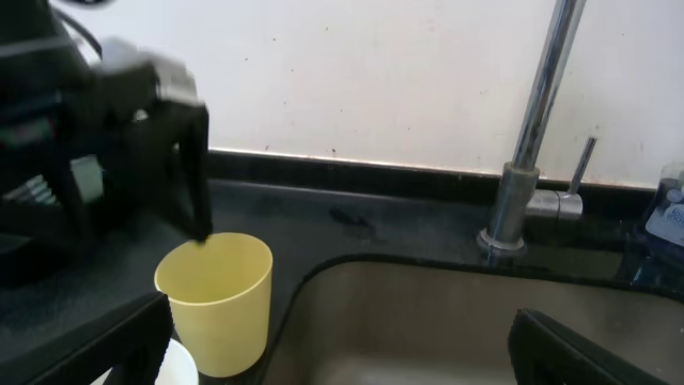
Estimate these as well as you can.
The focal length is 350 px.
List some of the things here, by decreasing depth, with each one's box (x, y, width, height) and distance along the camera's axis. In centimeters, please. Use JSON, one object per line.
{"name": "metal sink", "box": [264, 262, 420, 123], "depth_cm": 42.5}
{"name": "clear plastic bottle", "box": [644, 163, 40, 84], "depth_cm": 40.3}
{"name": "chrome faucet", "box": [478, 0, 118, 257], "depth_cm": 37.3}
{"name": "yellow cup", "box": [155, 233, 118, 145], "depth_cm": 27.8}

